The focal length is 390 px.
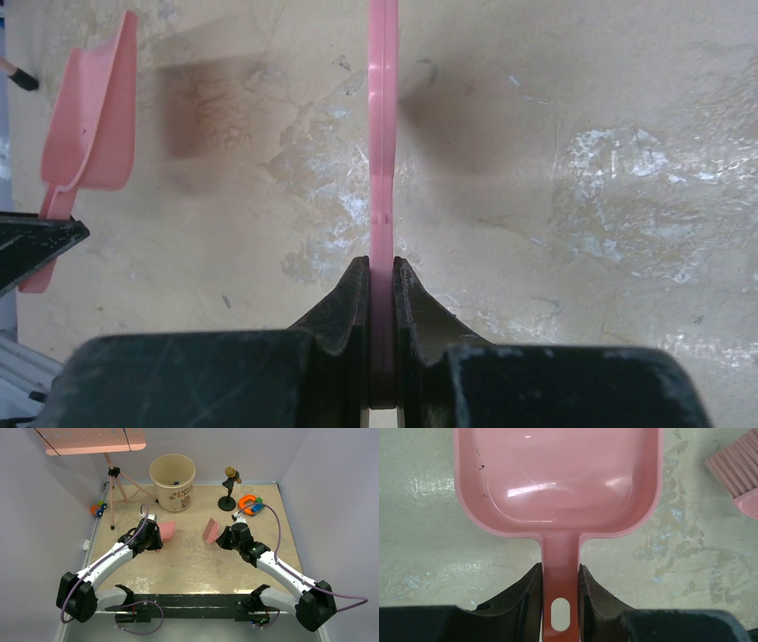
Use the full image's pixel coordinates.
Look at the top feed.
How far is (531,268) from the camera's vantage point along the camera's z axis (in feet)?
0.78

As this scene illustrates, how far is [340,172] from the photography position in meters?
0.29

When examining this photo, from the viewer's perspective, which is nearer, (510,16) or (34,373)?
(510,16)

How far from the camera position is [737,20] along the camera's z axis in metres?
0.19

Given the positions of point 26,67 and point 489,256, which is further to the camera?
point 26,67

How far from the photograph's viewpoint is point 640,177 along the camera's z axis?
20.9 cm

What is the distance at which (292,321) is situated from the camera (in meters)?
0.33

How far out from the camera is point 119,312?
44.4cm

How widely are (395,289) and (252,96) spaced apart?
0.28 m

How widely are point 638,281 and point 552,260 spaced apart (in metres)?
0.04

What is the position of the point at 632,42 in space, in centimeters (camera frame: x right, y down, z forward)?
(13.3, -9.5, 20.7)

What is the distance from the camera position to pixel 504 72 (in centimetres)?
23.7

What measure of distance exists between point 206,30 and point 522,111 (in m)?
0.29

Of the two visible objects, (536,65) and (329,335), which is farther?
(536,65)

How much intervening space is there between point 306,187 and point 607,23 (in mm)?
227

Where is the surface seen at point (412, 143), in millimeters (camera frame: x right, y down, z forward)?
(18, -52, 268)

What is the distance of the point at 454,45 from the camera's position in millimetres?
250

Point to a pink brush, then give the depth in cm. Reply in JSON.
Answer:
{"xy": [383, 107], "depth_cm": 12.7}
